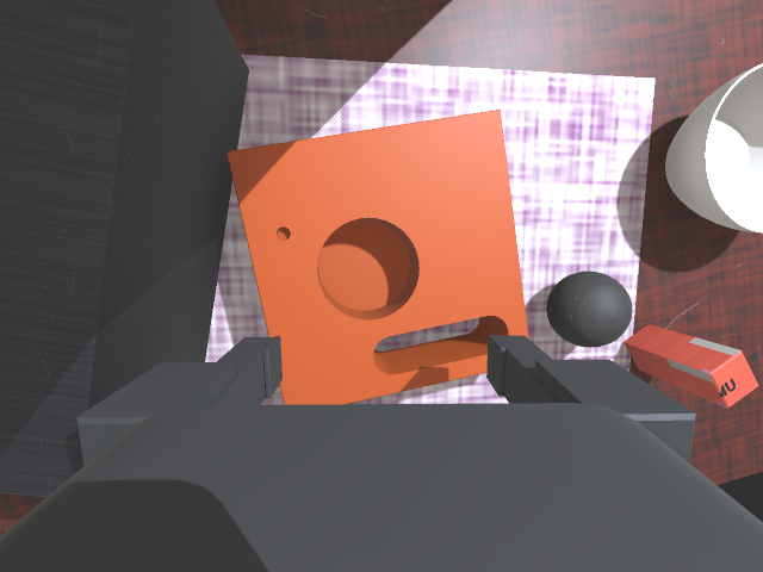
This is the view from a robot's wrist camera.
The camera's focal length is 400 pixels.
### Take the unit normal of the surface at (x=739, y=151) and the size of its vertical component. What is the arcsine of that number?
90 degrees.

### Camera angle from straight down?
10 degrees.

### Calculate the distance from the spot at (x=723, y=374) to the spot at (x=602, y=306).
6.5cm.

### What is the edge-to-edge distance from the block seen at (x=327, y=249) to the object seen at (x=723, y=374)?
8.2cm.

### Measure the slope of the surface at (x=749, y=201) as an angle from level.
60 degrees.

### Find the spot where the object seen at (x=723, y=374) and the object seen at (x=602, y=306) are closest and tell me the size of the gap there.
2.7cm.

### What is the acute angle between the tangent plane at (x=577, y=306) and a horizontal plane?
50 degrees.

